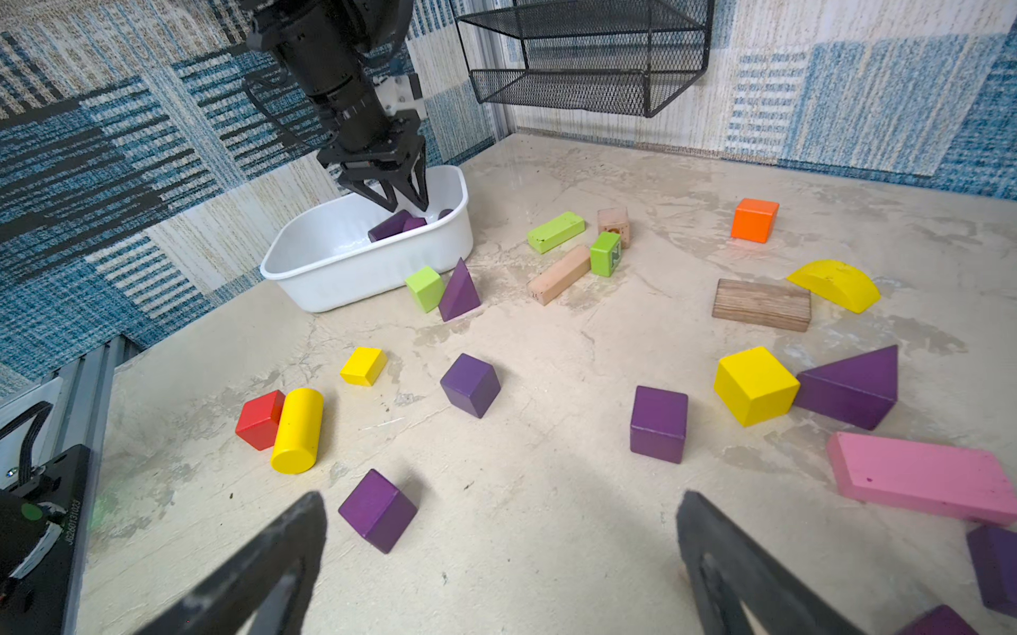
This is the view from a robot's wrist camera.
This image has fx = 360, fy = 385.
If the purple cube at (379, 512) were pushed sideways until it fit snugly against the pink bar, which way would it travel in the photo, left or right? right
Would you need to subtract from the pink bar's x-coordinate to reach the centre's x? yes
